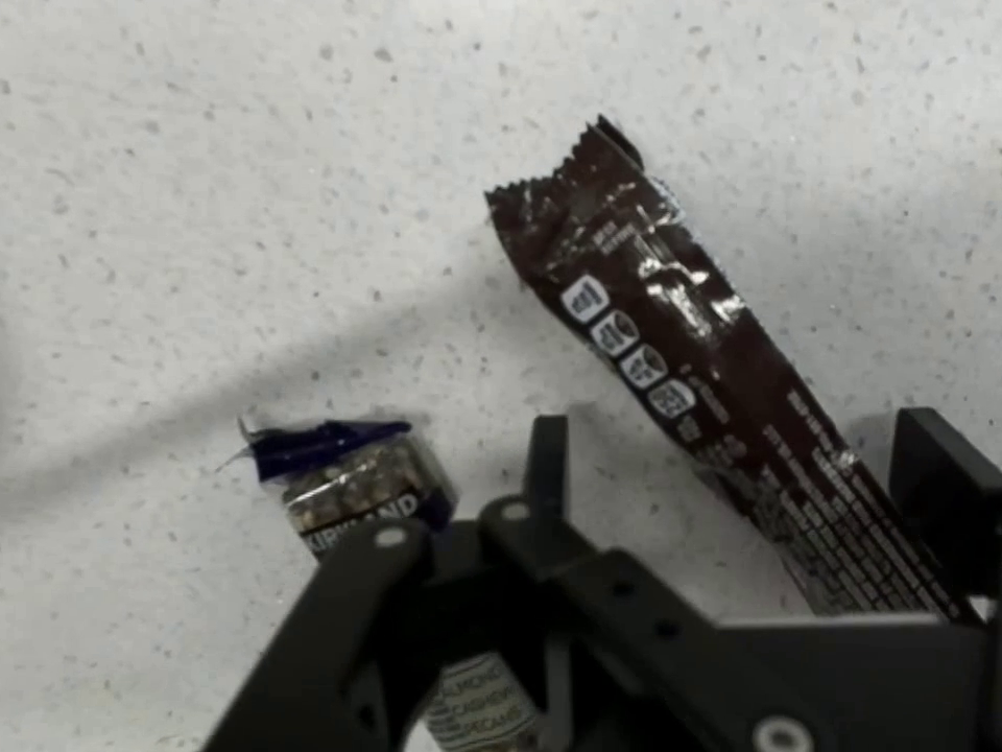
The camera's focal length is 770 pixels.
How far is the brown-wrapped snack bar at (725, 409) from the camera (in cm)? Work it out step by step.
Physical size ≈ 2.6 cm
Opposite edges: (679, 443), (789, 363)
Size in the image = √((789 − 679)² + (443 − 363)²) = 136 px
Depth = focal length × physical size ÷ size in the image = 770 × 2.6 ÷ 136 = 14.7 cm
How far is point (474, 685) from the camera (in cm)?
19.2
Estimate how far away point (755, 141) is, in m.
0.156
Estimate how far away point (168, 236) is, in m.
0.177
